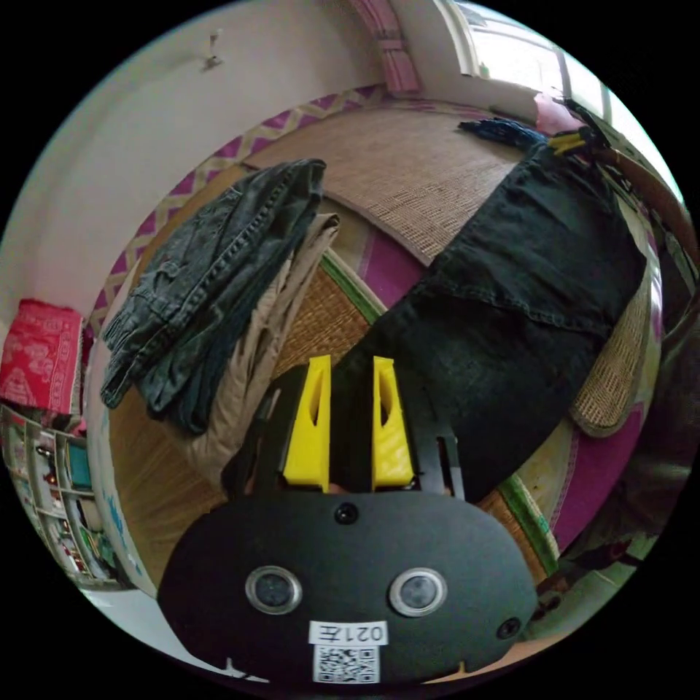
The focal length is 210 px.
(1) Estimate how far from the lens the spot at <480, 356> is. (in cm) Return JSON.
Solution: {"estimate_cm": 19.4}
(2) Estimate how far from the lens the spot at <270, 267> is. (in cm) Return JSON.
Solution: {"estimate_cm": 24.9}
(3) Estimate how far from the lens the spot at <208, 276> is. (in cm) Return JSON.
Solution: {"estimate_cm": 18.6}
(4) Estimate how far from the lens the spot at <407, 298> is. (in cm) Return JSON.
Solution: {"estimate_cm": 23.3}
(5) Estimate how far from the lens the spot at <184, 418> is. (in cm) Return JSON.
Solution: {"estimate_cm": 19.8}
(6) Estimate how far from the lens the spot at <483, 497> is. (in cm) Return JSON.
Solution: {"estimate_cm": 15.2}
